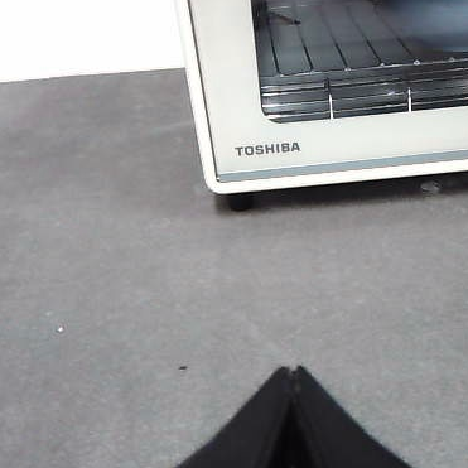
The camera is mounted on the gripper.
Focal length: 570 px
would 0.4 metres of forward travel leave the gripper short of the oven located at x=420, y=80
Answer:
No
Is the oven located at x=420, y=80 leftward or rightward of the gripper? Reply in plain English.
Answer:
Relative to my fingers, the oven located at x=420, y=80 is on my right.
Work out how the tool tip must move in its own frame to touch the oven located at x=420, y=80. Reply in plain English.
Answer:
In the end effector's own frame, reaching the oven located at x=420, y=80 takes a move of 0.078 metres to the right, 0.057 metres up and 0.265 metres forward.
